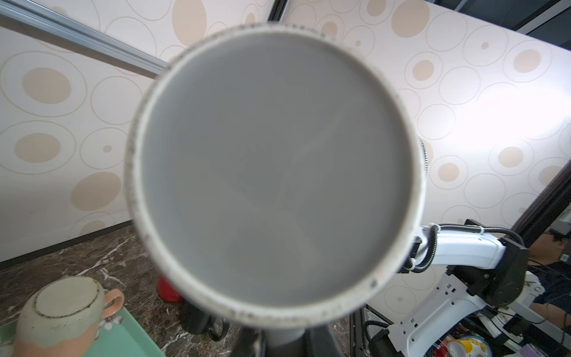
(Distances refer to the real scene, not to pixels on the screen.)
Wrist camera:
Straight-line distance, point (143, 309) to point (508, 217)? Roughly is fine. Answer in a sentence.
In the real scene, point (143, 309) and point (508, 217) are separated by 102 cm, point to point.

How far back from the lens is point (489, 339)? Roughly is fine. Answer in a sentence.
The depth at point (489, 339) is 68 cm.

How far back from the lens is point (45, 261)? Roughly is fine. Answer in a sentence.
Measured from the camera, point (45, 261) is 41 cm away.

Looking at this photo, what's the depth of point (508, 217)? Roughly is fine. Answer in a sentence.
The distance from the camera to point (508, 217) is 62 cm.

Looking at this photo, what's the depth of point (143, 309)? Roughly is fine. Answer in a sentence.
From the viewpoint of this photo, point (143, 309) is 42 cm away.

Is point (59, 201) set back farther from the camera than point (497, 64)? Answer yes or no.
No.

Report the depth value at point (465, 172). Roughly is fine. Answer in a sentence.
As far as I can tell, point (465, 172) is 63 cm from the camera.

what's the real distance point (497, 64) to point (45, 261)
Roughly is fine. Answer in a sentence.
Point (497, 64) and point (45, 261) are 122 cm apart.

